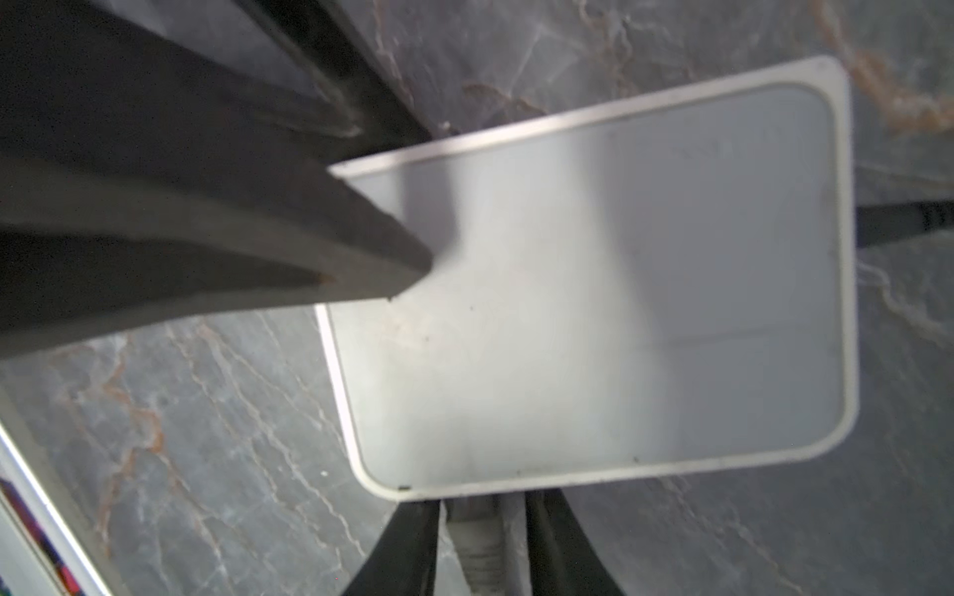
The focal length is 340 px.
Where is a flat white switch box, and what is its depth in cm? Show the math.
Location: (619, 289)
Edge pixels: (573, 111), (612, 480)
Size in the image = √((612 - 573)² + (480 - 111)²) = 371 px
Physical size ≈ 7.0 cm
Distance = focal length × physical size / size in the image = 340 × 7.0 / 371 = 6.4 cm
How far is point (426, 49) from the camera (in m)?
0.08
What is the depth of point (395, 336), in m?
0.07
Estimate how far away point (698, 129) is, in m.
0.06
